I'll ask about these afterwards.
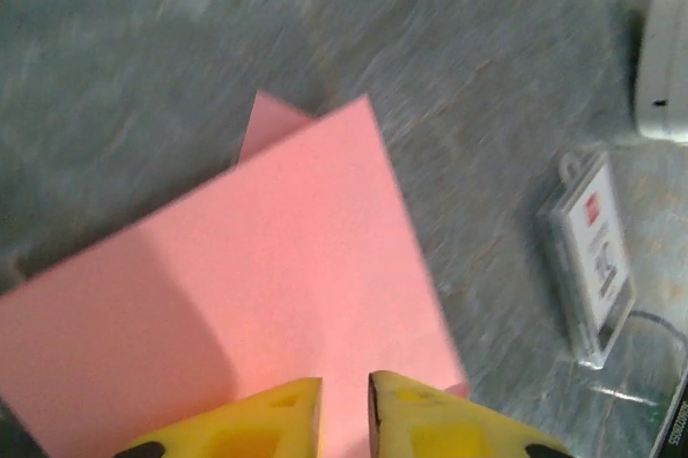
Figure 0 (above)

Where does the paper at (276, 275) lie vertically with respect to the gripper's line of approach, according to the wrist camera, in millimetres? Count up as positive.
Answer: +16
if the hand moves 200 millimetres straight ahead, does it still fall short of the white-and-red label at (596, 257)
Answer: no
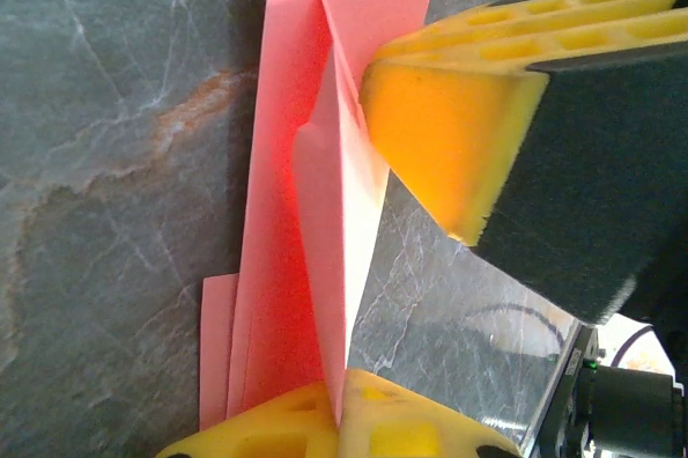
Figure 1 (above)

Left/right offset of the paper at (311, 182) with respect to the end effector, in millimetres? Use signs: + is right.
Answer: -7
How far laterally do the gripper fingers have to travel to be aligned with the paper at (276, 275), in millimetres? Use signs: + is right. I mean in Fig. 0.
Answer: -16
